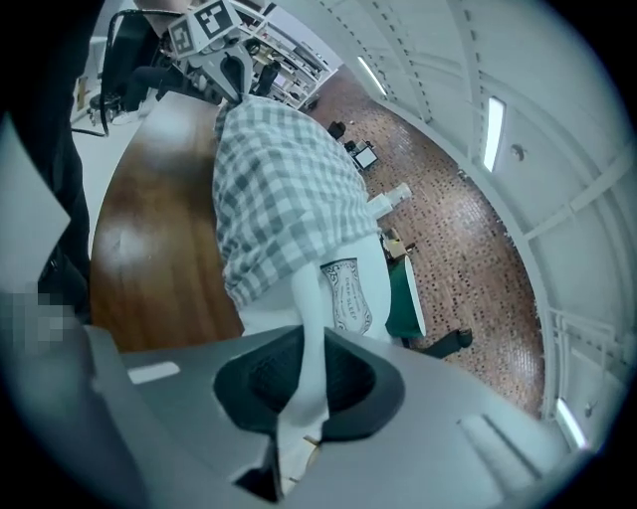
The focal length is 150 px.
- How far off is the spot at (x=398, y=124) from whoever took this picture in cm? Answer in a sentence.
- The camera is 271 cm from the spot at (x=398, y=124).
- How much distance separates the camera from the spot at (x=441, y=259) in cm? Tell me briefly.
- Close to 213 cm.
- Does the camera see the spot at (x=419, y=267) from a shorter distance than the spot at (x=351, y=130)? True or false?
- True.
- Is the camera more than 180 cm away from the spot at (x=422, y=220)? True or false?
- True.
